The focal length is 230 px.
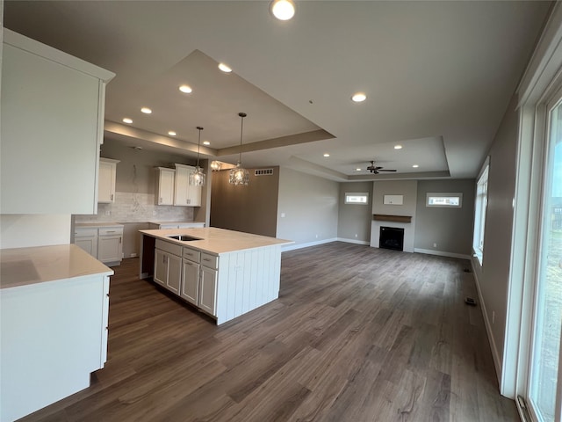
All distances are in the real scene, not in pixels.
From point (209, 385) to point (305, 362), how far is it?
33.4 inches

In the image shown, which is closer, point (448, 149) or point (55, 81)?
point (55, 81)

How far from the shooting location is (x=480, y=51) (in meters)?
1.65

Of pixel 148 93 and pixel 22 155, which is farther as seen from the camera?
pixel 148 93

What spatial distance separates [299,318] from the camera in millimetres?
2979

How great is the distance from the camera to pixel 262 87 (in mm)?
2271

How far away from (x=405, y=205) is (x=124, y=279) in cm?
826

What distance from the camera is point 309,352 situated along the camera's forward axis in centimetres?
231

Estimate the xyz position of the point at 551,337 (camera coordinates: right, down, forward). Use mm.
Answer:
(1785, 833, 1542)

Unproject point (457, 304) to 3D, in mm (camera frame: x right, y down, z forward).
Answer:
(2779, 1476, 3682)

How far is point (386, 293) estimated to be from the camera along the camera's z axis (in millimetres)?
4047

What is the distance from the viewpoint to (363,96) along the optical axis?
2.37 metres

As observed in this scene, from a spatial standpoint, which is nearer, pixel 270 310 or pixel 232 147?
pixel 270 310

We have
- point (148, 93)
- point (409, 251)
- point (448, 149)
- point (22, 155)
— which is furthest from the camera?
point (409, 251)

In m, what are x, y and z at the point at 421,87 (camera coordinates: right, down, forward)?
(1.30, -1.14, 2.15)

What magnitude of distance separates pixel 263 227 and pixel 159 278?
3.74 m

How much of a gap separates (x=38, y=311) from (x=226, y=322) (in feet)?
5.63

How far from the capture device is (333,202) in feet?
31.6

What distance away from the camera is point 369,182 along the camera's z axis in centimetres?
930

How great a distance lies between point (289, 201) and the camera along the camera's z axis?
719 centimetres

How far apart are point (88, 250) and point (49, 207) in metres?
3.58

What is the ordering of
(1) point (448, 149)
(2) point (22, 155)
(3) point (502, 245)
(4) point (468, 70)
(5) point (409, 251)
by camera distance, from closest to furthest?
(2) point (22, 155) < (4) point (468, 70) < (3) point (502, 245) < (1) point (448, 149) < (5) point (409, 251)

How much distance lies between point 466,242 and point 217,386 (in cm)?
829
